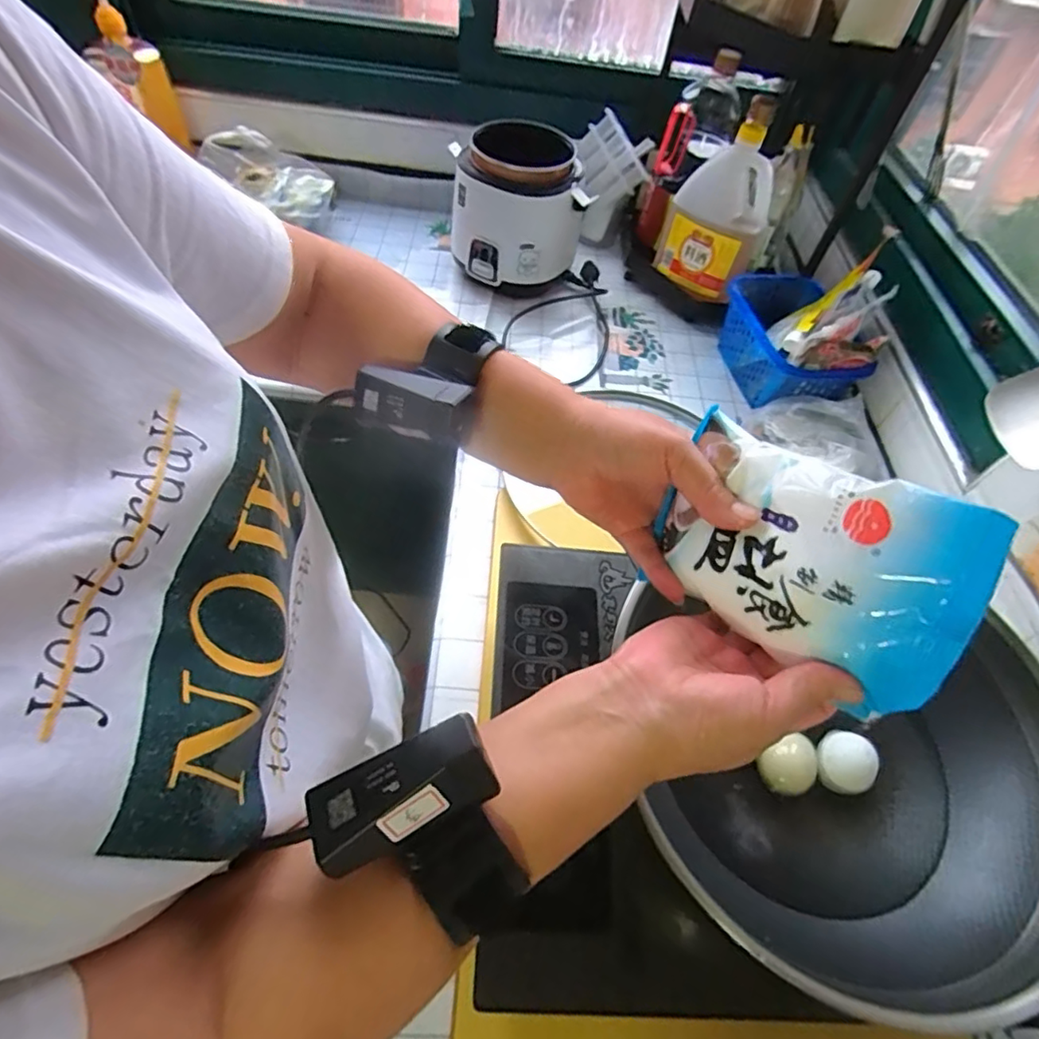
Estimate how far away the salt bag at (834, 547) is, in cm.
29.2
